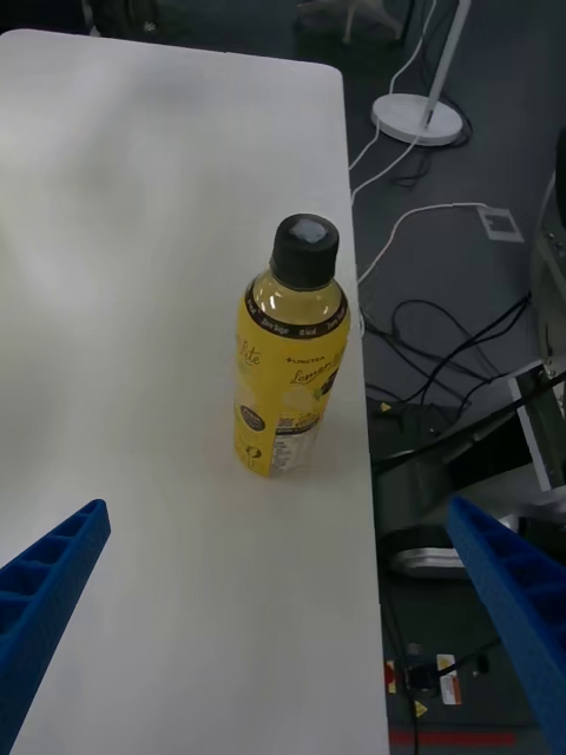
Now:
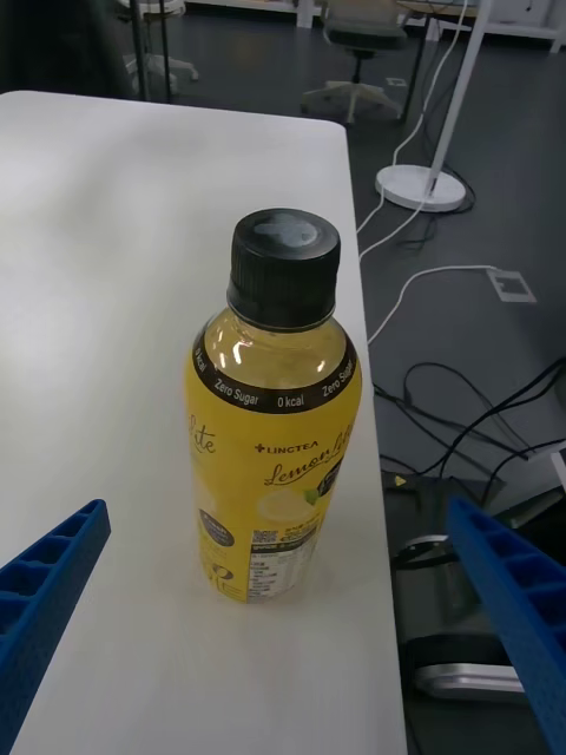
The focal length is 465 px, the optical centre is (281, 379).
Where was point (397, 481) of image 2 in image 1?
[383, 407]
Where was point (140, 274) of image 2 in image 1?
[163, 225]
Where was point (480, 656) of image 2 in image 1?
[444, 542]
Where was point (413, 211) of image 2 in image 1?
[408, 145]
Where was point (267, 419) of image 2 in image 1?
[293, 342]
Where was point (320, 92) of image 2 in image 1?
[315, 5]
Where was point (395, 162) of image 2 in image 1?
[392, 90]
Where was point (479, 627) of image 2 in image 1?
[443, 519]
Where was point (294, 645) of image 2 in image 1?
[301, 502]
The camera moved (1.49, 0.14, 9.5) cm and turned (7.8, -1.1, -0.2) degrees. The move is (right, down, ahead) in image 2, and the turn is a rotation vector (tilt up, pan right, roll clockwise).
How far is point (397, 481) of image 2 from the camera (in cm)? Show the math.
Same point in image 1: (383, 407)
Lens distortion: small
Corrected for the turn = (383, 407) rotated by (-7.8, 1.1, 0.2) degrees = (394, 472)
Disparity in y = 472 − 481 = -9 px, too small to triangulate
Estimated depth ≈ 94.1 cm
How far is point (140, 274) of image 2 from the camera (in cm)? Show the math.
Same point in image 1: (163, 225)
Lens distortion: small
Corrected for the turn = (163, 225) rotated by (-7.8, 1.1, 0.2) degrees = (177, 293)
Disparity in x = 177 − 140 = 37 px
Pixels from centre = 177 − 281 = -104 px
Depth = (focal length × move right − pixels from centre × move ahead) ÷ disparity = (465 × 1.49 − (-104) × 9.5) ÷ 37 = (692.85 − (-988)) ÷ 37 = 1680.85 ÷ 37 = 45.4 cm
